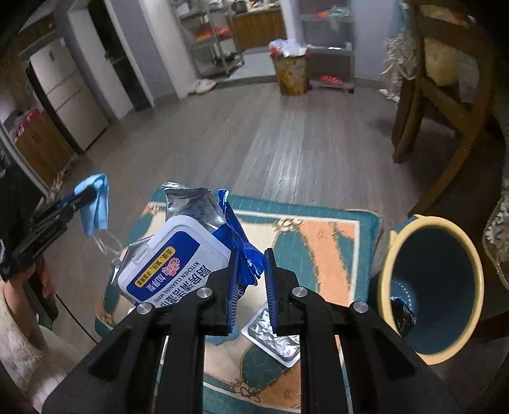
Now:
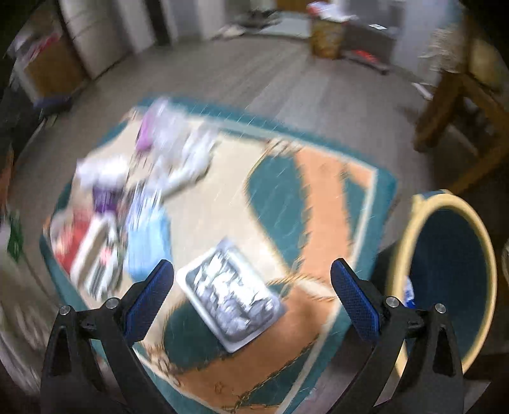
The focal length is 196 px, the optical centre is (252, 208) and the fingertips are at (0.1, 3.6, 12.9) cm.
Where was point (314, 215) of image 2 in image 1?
[320, 271]
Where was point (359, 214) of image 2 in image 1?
[351, 259]
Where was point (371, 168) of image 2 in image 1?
[354, 221]
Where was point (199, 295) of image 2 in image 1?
[261, 338]
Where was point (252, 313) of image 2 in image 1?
[297, 340]
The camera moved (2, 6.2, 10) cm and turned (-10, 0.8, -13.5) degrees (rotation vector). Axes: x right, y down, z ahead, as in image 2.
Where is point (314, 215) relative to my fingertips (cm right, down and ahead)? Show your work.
Same point in image 1: (320, 271)
Lens distortion: too large to triangulate
Estimated depth ≈ 20.2 cm
Right of the camera ≈ 6.6 cm
Down from the camera ≈ 0.7 cm
Offset = (right, down, depth) − fingertips = (6.6, 0.7, 20.2) − (0.1, 3.6, 12.9) = (6.5, -2.9, 7.3) cm
Between the fingers? no
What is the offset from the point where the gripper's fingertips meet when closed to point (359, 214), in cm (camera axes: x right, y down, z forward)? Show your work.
Same point in image 1: (351, 259)
Lens distortion: too large to triangulate
Estimated depth ≈ 19.5 cm
Right of the camera ≈ 12.0 cm
Down from the camera ≈ 0.6 cm
Offset = (right, down, depth) − fingertips = (12.0, 0.6, 19.5) − (0.1, 3.6, 12.9) = (11.9, -3.0, 6.6) cm
Between the fingers? no
